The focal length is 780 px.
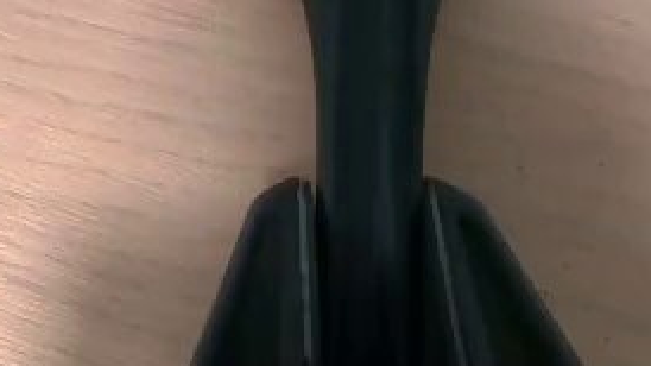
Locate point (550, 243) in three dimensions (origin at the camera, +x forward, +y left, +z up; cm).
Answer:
(14.0, -4.0, -1.1)

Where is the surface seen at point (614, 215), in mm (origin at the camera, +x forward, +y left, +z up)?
(140, -51, -6)

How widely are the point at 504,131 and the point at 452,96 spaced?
0.012 m

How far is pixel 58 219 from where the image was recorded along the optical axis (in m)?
0.140

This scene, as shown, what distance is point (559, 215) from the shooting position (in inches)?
5.53

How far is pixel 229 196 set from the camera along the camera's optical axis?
0.139 m

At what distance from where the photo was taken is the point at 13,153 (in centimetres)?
14.3

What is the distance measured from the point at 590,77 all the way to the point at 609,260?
0.109 feet

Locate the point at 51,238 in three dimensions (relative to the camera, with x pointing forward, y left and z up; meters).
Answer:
(0.140, 0.050, -0.010)

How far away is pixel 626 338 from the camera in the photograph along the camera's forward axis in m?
0.135

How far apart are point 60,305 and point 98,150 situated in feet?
0.094

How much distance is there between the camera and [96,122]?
0.143 metres

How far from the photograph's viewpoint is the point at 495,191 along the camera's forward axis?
0.466 feet

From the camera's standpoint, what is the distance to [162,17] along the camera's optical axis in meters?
0.147

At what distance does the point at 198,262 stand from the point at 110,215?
19mm

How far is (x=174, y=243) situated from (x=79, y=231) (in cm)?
1.8

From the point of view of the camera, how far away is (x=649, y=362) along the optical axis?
13.4cm
